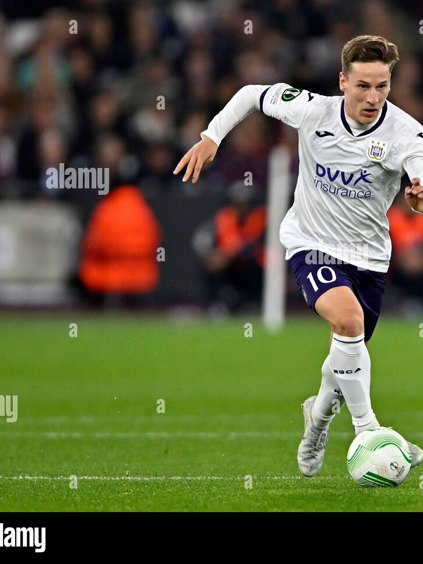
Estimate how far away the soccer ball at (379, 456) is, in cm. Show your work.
Endpoints: (346, 455), (412, 455)
True span ~ 30.1 cm
Span in pixels = 412 - 346 = 66 px
Focal length ~ 1350 px
Distance = focal length * true span / span in pixels = 1350 * 30.1 / 66 = 615.7 cm
